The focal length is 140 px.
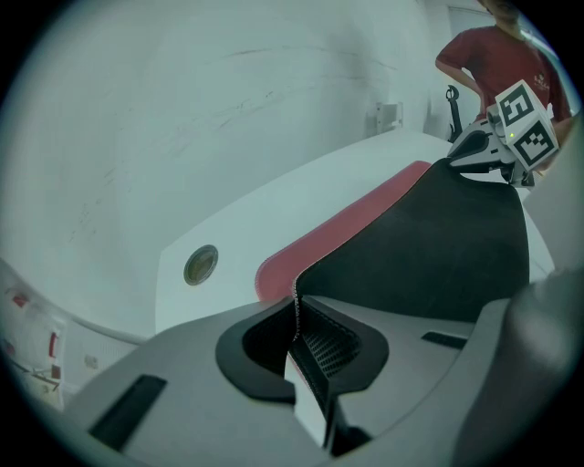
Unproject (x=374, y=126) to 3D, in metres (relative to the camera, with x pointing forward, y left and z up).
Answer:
(0.514, -0.395, 0.516)

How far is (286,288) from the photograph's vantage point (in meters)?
0.129

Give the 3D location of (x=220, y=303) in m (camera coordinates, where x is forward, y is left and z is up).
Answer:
(0.132, 0.080, -0.078)

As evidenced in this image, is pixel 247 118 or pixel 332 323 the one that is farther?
pixel 247 118

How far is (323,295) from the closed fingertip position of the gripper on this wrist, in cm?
2.3

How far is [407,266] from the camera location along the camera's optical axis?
12.3cm

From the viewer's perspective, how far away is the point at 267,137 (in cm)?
33.4

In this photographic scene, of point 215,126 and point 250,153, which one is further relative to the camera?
point 250,153

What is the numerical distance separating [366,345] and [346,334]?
15 millimetres

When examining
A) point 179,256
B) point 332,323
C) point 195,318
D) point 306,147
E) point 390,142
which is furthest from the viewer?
point 306,147

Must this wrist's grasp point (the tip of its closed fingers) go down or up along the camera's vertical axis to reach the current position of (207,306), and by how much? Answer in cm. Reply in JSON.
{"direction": "down", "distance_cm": 3.2}

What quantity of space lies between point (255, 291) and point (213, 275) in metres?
0.066

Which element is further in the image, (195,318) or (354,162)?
(354,162)

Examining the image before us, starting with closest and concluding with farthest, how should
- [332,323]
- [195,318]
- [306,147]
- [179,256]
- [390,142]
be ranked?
[332,323] → [195,318] → [179,256] → [390,142] → [306,147]

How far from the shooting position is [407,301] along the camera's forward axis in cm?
10.9

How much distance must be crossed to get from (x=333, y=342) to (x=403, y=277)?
0.107 m

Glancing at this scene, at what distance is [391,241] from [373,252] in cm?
2.7

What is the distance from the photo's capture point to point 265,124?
311 mm

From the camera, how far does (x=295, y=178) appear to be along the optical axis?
0.843ft

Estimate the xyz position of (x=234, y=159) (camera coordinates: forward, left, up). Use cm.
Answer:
(31.9, 15.1, 19.0)

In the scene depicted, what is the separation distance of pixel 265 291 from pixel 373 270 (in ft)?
0.361

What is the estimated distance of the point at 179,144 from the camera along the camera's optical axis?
0.742ft

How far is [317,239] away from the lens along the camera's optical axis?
152mm

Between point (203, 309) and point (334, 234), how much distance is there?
0.173m

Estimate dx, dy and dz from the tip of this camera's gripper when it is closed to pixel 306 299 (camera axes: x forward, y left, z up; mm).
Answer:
(-10, -2, 1)

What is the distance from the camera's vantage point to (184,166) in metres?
0.258

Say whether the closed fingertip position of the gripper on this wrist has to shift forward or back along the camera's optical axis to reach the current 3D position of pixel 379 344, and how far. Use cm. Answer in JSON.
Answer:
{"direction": "back", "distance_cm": 6.6}
